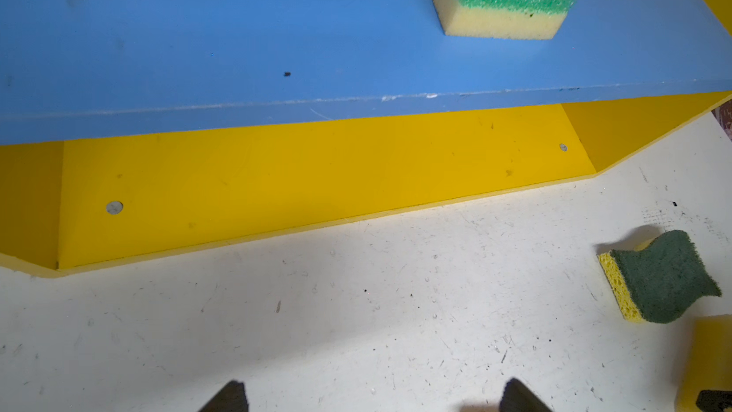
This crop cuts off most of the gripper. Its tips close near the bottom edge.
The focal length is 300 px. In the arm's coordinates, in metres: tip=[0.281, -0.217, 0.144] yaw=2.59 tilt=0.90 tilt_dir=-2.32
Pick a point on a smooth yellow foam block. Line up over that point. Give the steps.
Smooth yellow foam block: at (717, 371)
Going straight down, the gripper lands at: (325, 376)
Error right in the picture ≈ 0.349 m
Error up in the picture ≈ -0.002 m
Picture right, in the arm's axes = (cos(yaw), sin(yaw)) = (cos(2.59), sin(2.59)) = (-0.852, 0.524)
Picture up, in the arm's axes = (-sin(yaw), cos(yaw)) = (-0.524, -0.852)
Move = error right × picture right + error up × picture up = 0.349 × (-0.852, 0.524) + (-0.002) × (-0.524, -0.852) = (-0.296, 0.185) m
New position = tip + move = (0.281, -0.217) + (-0.296, 0.185) = (-0.015, -0.032) m
Length of the move = √((-0.296)² + 0.185²) = 0.349 m
Lined up already (within 0.02 m)? 0.349 ≥ 0.02, so no
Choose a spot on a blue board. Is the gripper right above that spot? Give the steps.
Blue board: at (108, 51)
Going straight down, the gripper lands at: (325, 376)
Error right in the picture ≈ -0.097 m
Error up in the picture ≈ 0.104 m
Picture right, in the arm's axes = (cos(yaw), sin(yaw)) = (cos(2.59), sin(2.59)) = (-0.852, 0.524)
Picture up, in the arm's axes = (-sin(yaw), cos(yaw)) = (-0.524, -0.852)
Move = error right × picture right + error up × picture up = -0.097 × (-0.852, 0.524) + 0.104 × (-0.524, -0.852) = (0.028, -0.139) m
New position = tip + move = (0.281, -0.217) + (0.028, -0.139) = (0.309, -0.356) m
Length of the move = √(0.028² + (-0.139)²) = 0.142 m
Lined up (within 0.02 m)? 0.142 ≥ 0.02, so no
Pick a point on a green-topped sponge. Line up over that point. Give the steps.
Green-topped sponge: at (492, 1)
Going straight down, the gripper lands at: (325, 376)
Error right in the picture ≈ 0.053 m
Error up in the picture ≈ 0.155 m
Picture right, in the arm's axes = (cos(yaw), sin(yaw)) = (cos(2.59), sin(2.59)) = (-0.852, 0.524)
Picture up, in the arm's axes = (-sin(yaw), cos(yaw)) = (-0.524, -0.852)
Move = error right × picture right + error up × picture up = 0.053 × (-0.852, 0.524) + 0.155 × (-0.524, -0.852) = (-0.126, -0.104) m
New position = tip + move = (0.281, -0.217) + (-0.126, -0.104) = (0.155, -0.321) m
Length of the move = √((-0.126)² + (-0.104)²) = 0.163 m
Lined up already (within 0.02 m)? 0.163 ≥ 0.02, so no
